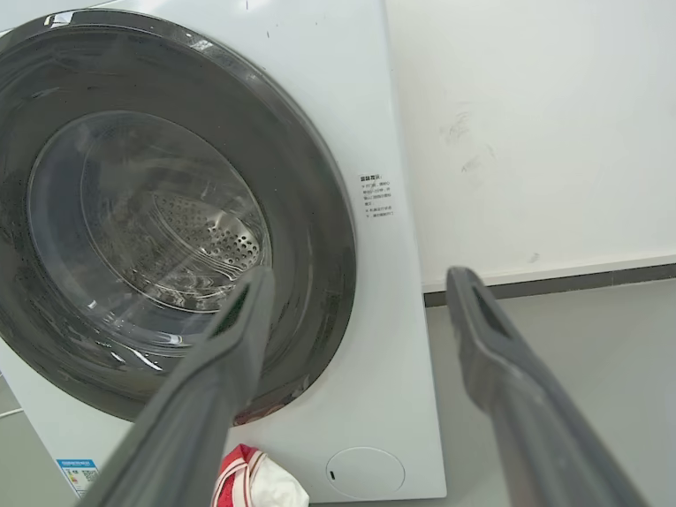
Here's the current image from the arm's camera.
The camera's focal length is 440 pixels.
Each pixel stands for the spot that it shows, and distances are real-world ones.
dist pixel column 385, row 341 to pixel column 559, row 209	0.725 metres
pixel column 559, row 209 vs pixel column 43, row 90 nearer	pixel column 43, row 90
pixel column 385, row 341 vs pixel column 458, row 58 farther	pixel column 458, row 58
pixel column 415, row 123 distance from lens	0.996 metres
